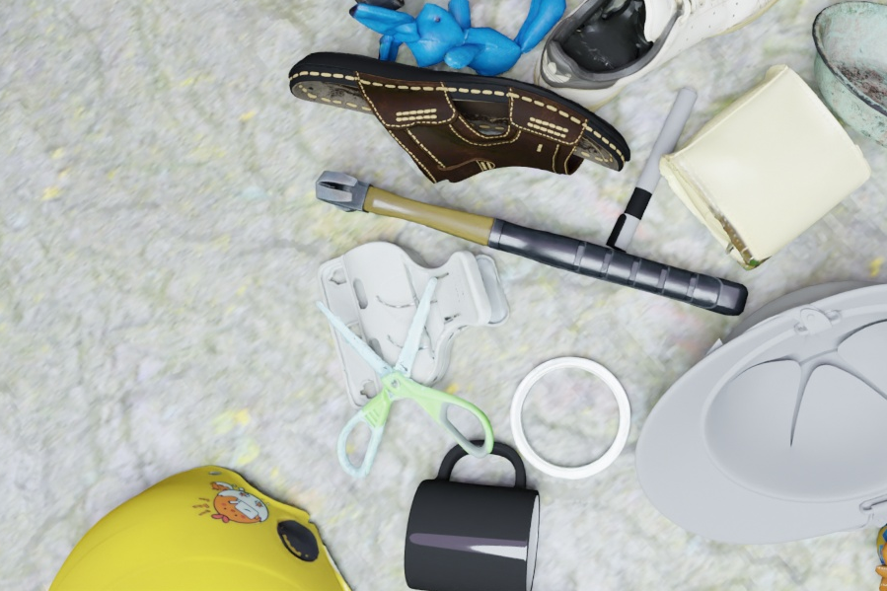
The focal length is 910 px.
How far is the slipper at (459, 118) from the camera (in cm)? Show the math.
Edges: (289, 90), (627, 144)
Real size across the view ~ 26.1 cm
Apparent size = sqrt((627 - 289)**2 + (144 - 90)**2) = 342 px
Depth = focal length * real size / apparent size = 910 * 26.1 / 342 = 69.4 cm
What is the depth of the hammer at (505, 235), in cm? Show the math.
Edges: (316, 183), (744, 300)
Real size across the view ~ 33.4 cm
Apparent size = sqrt((744 - 316)**2 + (300 - 183)**2) = 444 px
Depth = focal length * real size / apparent size = 910 * 33.4 / 444 = 68.5 cm
